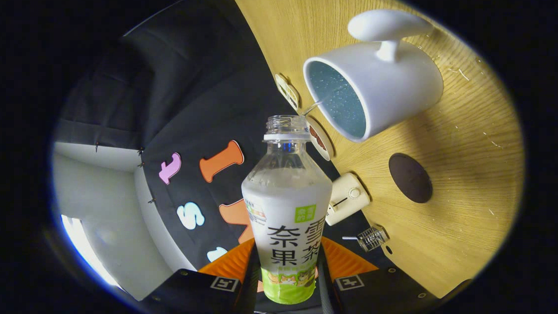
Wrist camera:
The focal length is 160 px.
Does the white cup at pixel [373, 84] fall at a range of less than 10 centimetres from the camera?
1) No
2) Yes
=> 2)
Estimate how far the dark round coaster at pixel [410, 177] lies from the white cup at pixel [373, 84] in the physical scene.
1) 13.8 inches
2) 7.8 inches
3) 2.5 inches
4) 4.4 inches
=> 2)
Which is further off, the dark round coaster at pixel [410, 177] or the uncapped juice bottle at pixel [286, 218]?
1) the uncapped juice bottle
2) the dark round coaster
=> 2)
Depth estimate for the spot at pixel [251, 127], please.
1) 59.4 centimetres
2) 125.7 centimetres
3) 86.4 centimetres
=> 3)
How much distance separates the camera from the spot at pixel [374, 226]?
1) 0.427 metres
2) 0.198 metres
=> 1)
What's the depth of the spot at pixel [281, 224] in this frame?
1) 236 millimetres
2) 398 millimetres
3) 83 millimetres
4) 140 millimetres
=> 3)
